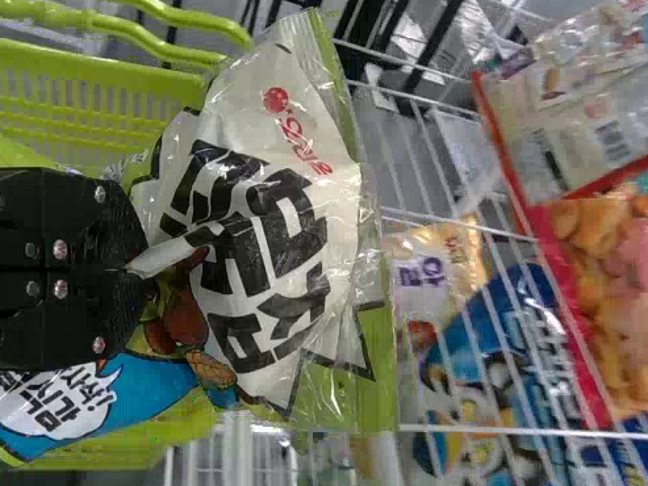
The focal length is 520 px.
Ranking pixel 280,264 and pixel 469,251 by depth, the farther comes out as pixel 469,251.
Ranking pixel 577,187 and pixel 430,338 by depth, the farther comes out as pixel 430,338.
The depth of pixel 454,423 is 43 cm.
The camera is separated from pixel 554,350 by 41 cm.
